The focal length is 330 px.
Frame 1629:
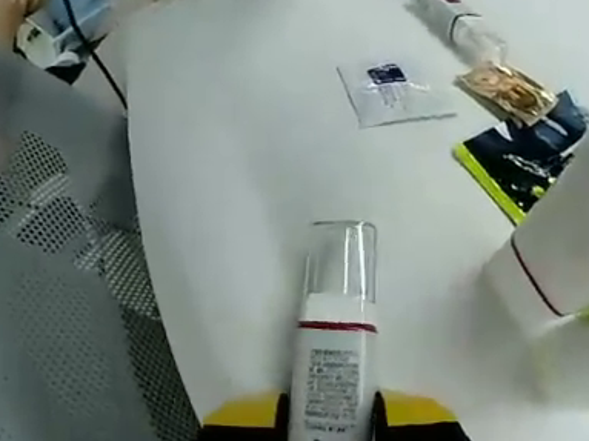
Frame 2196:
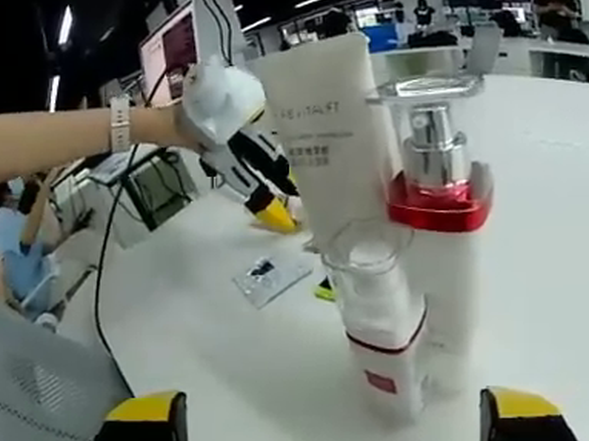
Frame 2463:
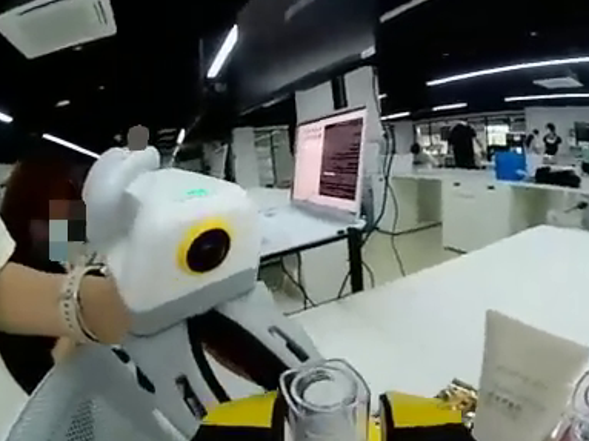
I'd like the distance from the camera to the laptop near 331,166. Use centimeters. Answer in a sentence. From the viewpoint of this photo, the laptop near 331,166 is 73.1 cm away.
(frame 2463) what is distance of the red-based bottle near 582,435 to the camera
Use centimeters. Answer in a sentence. From where the picture was taken, the red-based bottle near 582,435 is about 7.6 cm away.
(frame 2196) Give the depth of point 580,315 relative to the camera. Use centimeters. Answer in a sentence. Point 580,315 sits 15.3 cm from the camera.
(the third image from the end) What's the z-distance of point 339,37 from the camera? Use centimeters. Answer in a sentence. Point 339,37 appears at a camera distance of 23.0 cm.
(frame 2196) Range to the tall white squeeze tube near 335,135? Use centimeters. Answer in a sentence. The tall white squeeze tube near 335,135 sits 12.5 cm from the camera.
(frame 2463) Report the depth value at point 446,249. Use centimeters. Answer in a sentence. Seen from the camera, point 446,249 lies at a depth of 294.4 cm.
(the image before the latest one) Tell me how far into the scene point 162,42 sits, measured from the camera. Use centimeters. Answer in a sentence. As far as I can tell, point 162,42 is 64.0 cm from the camera.
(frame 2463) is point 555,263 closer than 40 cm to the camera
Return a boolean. False
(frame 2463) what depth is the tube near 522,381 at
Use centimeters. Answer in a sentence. The range from the camera to the tube near 522,381 is 11.3 cm.
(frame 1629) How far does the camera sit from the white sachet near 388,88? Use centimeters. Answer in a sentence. The depth of the white sachet near 388,88 is 19.2 cm.
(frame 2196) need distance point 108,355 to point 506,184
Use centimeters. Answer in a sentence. Point 108,355 and point 506,184 are 48.6 cm apart.
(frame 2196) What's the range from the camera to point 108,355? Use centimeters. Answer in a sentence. The range from the camera to point 108,355 is 29.4 cm.
